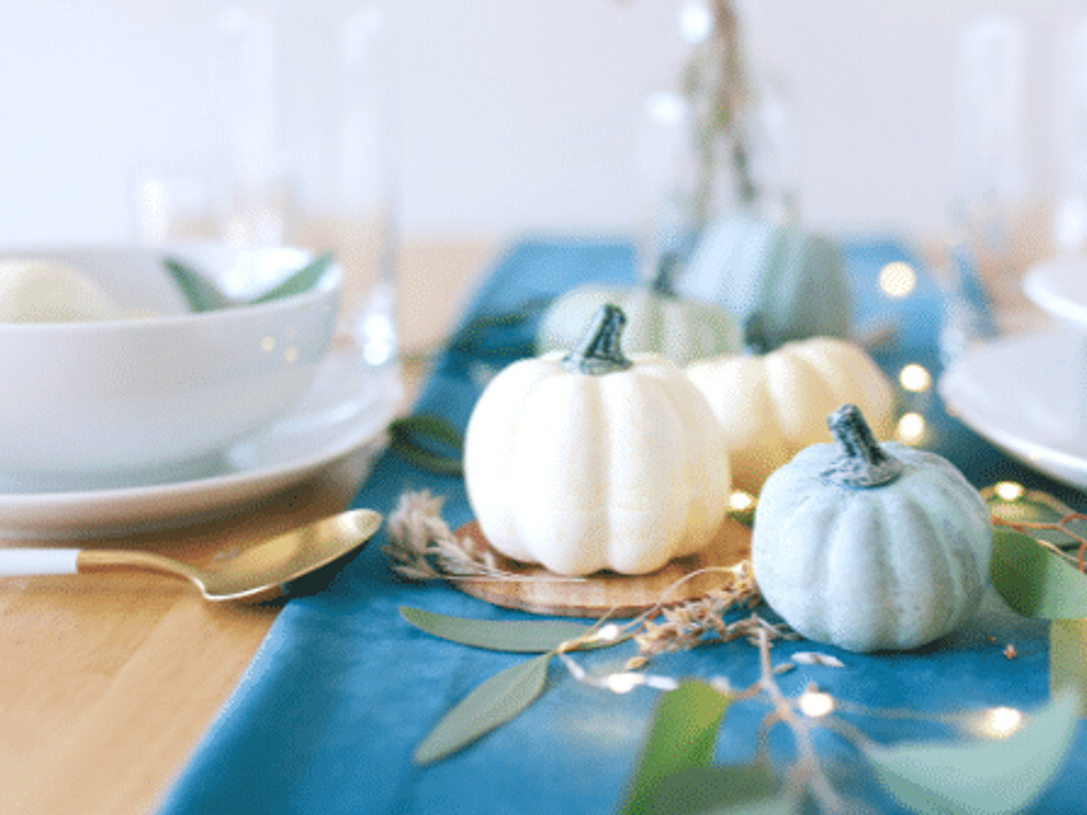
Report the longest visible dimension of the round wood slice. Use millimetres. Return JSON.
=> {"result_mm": 88}
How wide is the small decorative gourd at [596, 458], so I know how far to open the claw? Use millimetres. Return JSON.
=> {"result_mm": 82}
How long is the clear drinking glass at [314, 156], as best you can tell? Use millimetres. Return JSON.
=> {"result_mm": 169}
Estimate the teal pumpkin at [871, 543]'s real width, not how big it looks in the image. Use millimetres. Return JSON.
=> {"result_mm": 69}
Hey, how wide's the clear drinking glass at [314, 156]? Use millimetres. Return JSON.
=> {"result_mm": 84}
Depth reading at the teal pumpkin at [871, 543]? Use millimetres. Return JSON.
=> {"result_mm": 530}
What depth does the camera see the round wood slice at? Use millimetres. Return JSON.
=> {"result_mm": 575}
